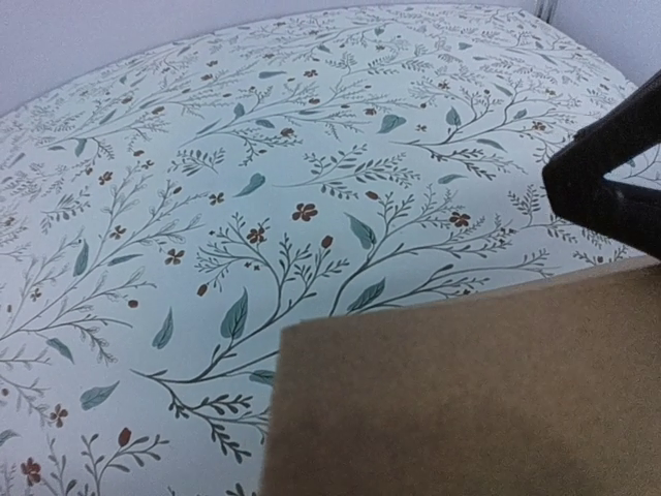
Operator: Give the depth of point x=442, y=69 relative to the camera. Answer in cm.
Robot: approximately 35.1 centimeters
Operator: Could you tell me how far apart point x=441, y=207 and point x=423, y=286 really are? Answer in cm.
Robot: approximately 6.4 centimeters
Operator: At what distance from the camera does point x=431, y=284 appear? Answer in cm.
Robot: approximately 19.9 centimeters
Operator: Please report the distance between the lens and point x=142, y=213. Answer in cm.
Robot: approximately 24.7 centimeters
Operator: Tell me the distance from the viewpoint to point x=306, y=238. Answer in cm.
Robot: approximately 22.4 centimeters
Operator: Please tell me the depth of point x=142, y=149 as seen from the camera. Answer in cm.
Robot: approximately 29.7 centimeters
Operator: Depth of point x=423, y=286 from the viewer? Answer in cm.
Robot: approximately 19.8 centimeters
